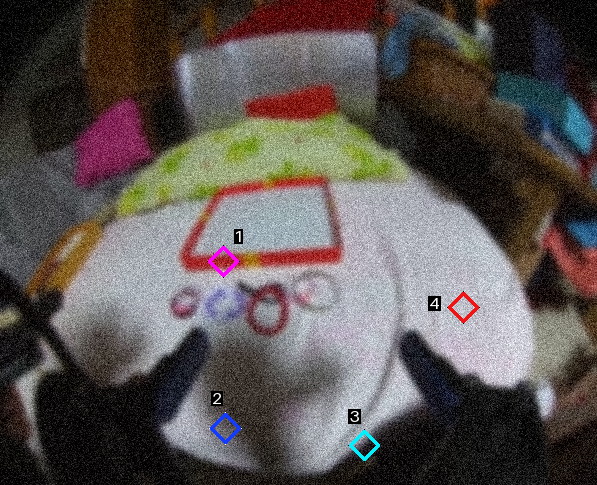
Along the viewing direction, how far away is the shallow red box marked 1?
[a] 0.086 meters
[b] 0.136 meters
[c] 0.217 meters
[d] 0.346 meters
d
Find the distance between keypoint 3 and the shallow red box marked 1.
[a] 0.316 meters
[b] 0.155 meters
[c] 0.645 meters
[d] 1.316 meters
a
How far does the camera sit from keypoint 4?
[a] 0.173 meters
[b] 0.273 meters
b
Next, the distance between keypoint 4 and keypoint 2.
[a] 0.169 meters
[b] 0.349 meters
b
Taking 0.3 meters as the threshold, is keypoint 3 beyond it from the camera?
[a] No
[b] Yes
a
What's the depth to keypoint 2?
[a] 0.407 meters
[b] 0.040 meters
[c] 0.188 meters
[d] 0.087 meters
c
